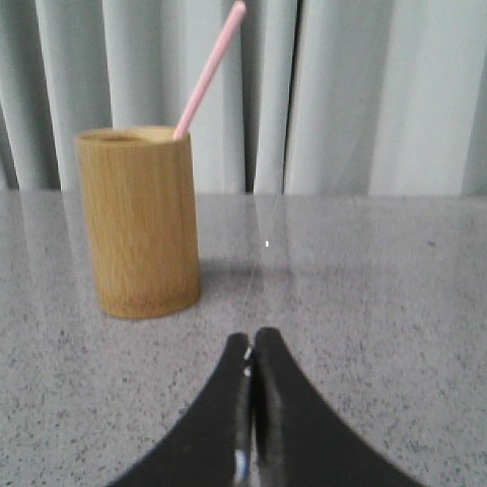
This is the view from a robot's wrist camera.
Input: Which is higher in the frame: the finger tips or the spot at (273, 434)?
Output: In the frame, the finger tips appear higher than the spot at (273, 434).
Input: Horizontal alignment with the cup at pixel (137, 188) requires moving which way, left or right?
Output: I'm going with left.
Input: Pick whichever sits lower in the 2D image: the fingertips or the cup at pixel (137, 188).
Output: The fingertips are lower in the 2D image.
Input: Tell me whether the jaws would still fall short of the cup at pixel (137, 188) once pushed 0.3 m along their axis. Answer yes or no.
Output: No.
